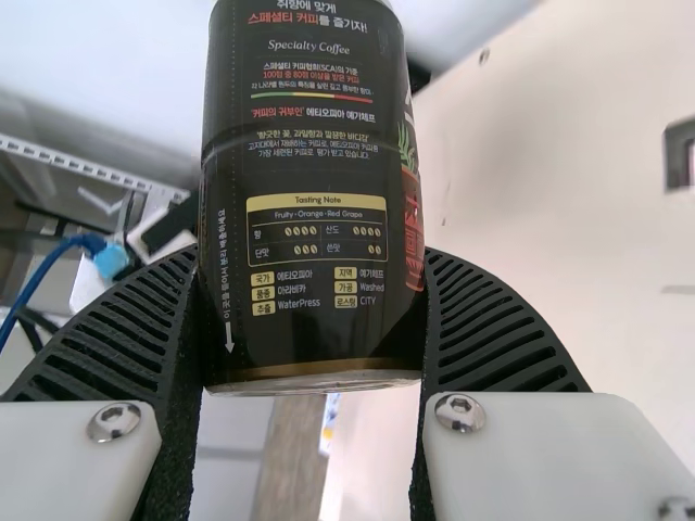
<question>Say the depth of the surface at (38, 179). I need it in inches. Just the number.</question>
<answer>43.6</answer>
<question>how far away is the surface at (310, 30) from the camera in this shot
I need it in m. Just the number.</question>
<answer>0.103</answer>
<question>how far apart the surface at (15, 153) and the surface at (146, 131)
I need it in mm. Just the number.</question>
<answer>290</answer>
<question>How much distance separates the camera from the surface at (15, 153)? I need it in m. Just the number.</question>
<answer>0.962</answer>
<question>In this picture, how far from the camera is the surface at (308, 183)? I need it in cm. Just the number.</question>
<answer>9.5</answer>
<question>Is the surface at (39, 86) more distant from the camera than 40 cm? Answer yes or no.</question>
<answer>yes</answer>
